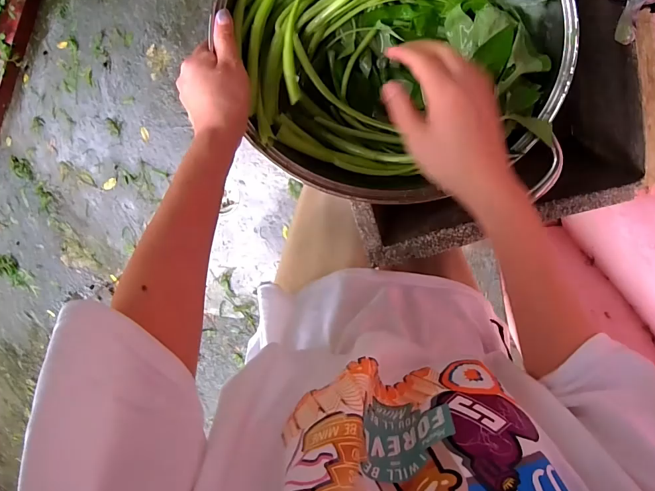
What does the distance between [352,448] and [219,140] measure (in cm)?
25.2

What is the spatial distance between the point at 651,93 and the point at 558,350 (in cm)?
40.1

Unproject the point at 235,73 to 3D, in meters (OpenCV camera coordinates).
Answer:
(-0.086, -0.150, 0.333)

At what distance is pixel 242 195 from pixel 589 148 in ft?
3.54

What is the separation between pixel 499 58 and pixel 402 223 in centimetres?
29.2

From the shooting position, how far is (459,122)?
27.5cm

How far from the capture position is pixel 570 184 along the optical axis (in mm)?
507

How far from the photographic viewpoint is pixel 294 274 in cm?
60.6

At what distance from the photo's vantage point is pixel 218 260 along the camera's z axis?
150.4 cm

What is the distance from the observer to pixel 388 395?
291 mm

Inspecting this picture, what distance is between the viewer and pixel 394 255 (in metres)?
0.54

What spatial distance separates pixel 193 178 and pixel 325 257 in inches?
13.34

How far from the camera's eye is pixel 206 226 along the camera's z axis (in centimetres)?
31.8

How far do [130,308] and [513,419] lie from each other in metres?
0.26

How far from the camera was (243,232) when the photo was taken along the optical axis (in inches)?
55.77

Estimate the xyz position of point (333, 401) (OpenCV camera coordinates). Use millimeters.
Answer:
(1, 91, 228)

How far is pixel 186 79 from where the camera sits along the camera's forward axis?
0.33 m

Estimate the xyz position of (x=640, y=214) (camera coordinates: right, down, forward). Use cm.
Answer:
(51.0, -6.3, 52.8)
